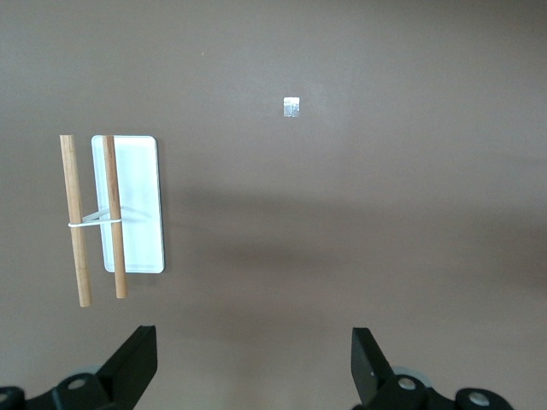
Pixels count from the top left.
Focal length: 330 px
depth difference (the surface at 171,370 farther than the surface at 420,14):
0.14 metres
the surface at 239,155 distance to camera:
0.55 metres
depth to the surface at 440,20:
0.50 metres
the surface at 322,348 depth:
0.63 metres
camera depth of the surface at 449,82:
0.52 metres
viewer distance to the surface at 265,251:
0.59 metres
